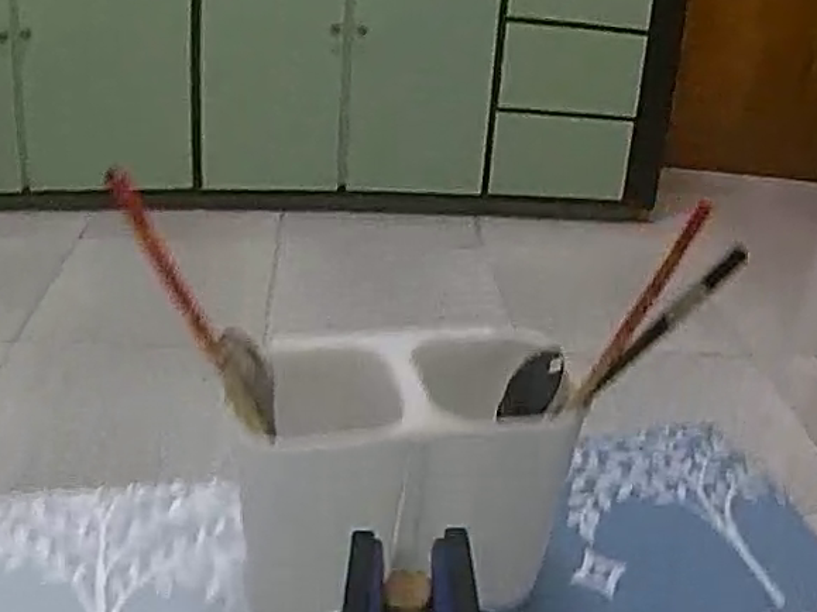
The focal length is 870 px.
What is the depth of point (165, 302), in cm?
172.9
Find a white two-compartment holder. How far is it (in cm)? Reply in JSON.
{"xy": [392, 439], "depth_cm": 33.7}
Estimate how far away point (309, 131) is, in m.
2.10
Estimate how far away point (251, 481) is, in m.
0.34
